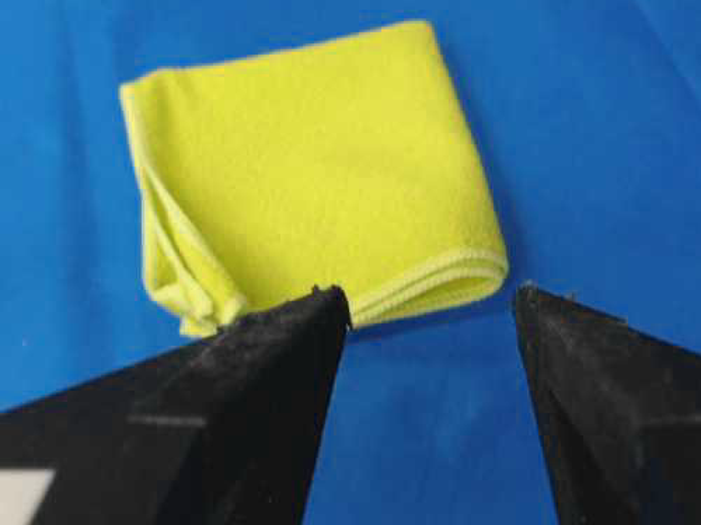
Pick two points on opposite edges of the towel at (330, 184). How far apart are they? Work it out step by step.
Actual span ≈ 13.8 cm
Edge pixels: (142, 221), (480, 155)
Span in pixels = √((480 − 142)² + (221 − 155)²) = 344 px
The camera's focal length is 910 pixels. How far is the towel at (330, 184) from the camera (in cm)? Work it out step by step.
Distance from the camera = focal length × actual span / span in pixels = 910 × 13.8 / 344 = 36.5 cm
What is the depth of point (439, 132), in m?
0.383
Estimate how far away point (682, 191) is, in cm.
37.0
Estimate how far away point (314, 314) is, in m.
0.134
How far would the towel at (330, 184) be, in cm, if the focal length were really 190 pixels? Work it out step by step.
Distance from the camera = focal length × actual span / span in pixels = 190 × 13.8 / 344 = 7.6 cm
